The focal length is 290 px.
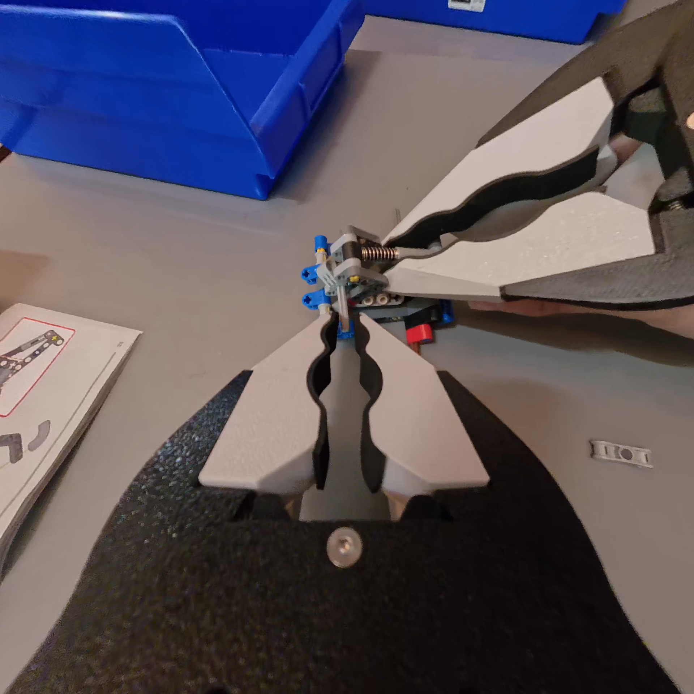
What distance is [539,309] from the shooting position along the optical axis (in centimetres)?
12.9

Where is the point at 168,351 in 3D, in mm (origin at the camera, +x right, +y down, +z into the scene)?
(-110, 3, 180)

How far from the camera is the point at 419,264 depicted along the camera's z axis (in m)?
0.13

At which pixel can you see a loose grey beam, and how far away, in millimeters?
(619,454), 130 millimeters

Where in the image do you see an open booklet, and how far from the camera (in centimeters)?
[56,375], 17.5 centimeters

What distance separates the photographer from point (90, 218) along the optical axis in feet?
0.76

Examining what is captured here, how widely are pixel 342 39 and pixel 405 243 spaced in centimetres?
20.9

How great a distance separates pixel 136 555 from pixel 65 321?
0.21m

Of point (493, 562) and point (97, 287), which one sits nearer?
point (493, 562)

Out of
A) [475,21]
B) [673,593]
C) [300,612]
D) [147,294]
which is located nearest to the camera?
[300,612]

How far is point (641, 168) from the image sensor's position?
0.10m

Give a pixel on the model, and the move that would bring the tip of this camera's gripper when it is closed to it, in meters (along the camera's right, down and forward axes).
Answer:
(356, 276), offset (0.004, -0.016, -0.025)

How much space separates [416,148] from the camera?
230 mm

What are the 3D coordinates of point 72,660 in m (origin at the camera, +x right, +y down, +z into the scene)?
(-0.038, 0.044, 0.040)

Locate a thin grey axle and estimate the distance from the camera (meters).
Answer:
[342, 304], 0.141 meters

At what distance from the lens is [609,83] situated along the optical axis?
3.73 inches

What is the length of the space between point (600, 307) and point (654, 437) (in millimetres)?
96

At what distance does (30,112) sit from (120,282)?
14.3 cm

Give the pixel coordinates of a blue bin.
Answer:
[150,112]

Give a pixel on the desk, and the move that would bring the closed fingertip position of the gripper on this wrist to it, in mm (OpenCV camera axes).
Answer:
(188,262), offset (-112, -45, 52)

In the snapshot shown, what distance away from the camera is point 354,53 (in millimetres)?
288

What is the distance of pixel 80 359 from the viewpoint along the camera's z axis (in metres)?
0.18

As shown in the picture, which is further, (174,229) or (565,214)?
(174,229)
